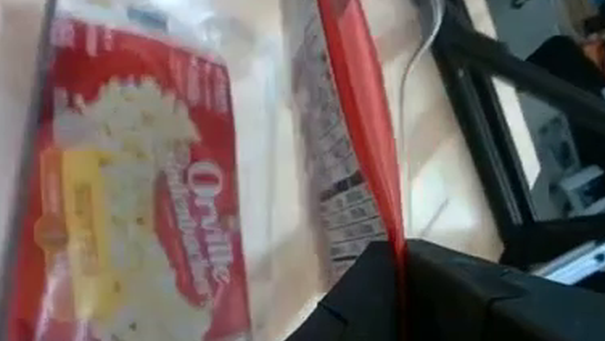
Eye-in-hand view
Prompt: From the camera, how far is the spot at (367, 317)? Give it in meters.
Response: 0.071 meters

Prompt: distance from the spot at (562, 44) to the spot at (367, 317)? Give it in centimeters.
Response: 279.8 centimeters

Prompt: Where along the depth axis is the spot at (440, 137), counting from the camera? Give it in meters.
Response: 0.502 meters

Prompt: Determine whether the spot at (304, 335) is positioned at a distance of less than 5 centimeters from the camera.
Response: no

